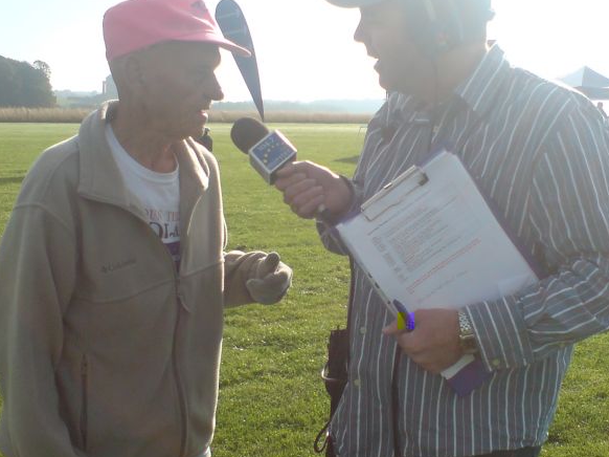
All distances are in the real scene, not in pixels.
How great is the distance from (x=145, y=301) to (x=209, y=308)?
30 cm

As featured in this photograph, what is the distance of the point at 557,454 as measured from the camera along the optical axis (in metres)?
4.13

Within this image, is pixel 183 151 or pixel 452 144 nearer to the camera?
pixel 452 144

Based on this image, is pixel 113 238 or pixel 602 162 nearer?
pixel 602 162

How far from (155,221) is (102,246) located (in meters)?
0.23

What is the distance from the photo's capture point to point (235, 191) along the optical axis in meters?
14.3

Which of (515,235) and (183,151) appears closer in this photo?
(515,235)

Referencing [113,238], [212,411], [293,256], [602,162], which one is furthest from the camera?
[293,256]

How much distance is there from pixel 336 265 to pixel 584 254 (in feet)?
22.5

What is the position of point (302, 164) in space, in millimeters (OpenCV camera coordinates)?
(-4, -195, 2132)

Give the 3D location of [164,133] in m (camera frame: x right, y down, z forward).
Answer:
(-0.44, -0.30, 2.27)

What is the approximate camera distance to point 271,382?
513 cm

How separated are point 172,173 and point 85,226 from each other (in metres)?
0.41

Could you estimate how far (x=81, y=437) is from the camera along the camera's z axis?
2.17 meters

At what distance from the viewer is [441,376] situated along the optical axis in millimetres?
1804

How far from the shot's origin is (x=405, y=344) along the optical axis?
1678mm

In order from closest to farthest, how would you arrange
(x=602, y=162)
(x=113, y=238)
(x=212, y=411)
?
(x=602, y=162)
(x=113, y=238)
(x=212, y=411)

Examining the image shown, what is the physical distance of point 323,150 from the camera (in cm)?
2629

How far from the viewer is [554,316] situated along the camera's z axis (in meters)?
1.59

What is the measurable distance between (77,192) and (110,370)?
1.82 feet

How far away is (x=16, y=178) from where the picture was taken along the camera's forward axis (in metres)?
15.8

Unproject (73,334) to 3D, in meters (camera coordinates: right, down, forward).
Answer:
(-0.68, 0.31, 2.13)

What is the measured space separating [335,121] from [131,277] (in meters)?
74.9
